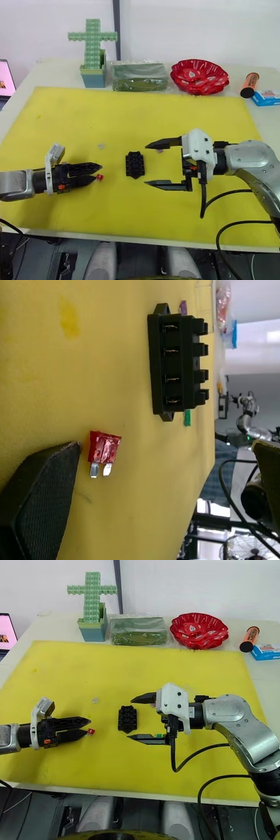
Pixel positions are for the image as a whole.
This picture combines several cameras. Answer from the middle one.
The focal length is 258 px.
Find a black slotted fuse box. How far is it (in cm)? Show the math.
Location: (178, 364)
Opposite edges: (177, 314), (181, 411)
Apparent span = √((181 − 177)² + (411 − 314)²) = 97 px
Real span ≈ 6.3 cm
Distance from the camera = focal length × real span / apparent span = 258 × 6.3 / 97 = 16.8 cm
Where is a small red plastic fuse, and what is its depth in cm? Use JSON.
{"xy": [104, 450], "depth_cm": 10.5}
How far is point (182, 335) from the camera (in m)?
0.163
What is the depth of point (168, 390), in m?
0.177
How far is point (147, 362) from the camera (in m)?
0.165
